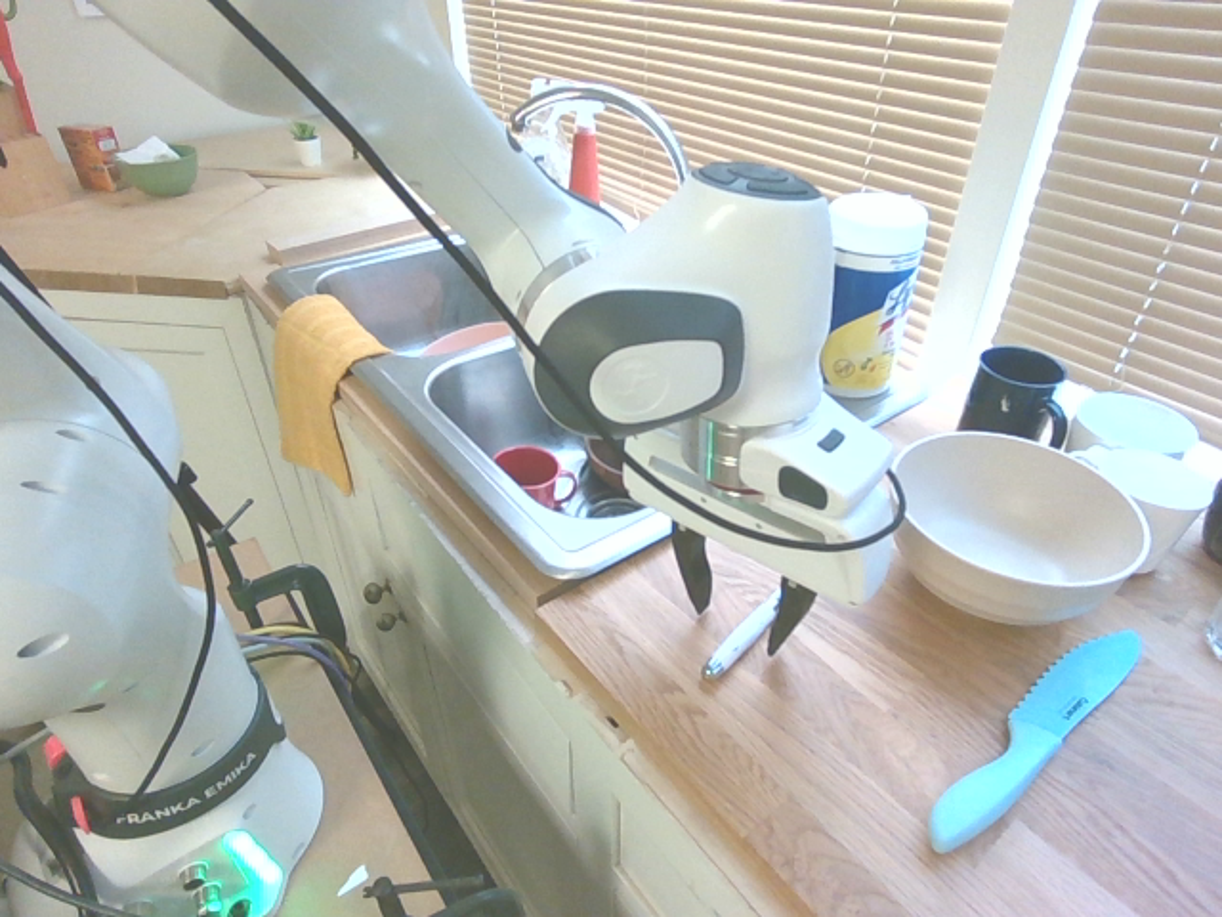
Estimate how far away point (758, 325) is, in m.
0.392
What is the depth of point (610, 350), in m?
0.359
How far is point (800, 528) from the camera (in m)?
0.470
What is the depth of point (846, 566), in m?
0.451
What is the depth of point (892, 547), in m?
0.465
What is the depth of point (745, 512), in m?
0.495
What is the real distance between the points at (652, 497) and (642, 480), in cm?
1.5
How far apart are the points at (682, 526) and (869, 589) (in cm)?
15.0
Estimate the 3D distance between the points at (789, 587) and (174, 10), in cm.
44.1
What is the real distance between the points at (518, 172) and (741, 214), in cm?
13.8
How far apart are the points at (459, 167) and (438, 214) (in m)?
0.032
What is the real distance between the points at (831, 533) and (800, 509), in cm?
2.5
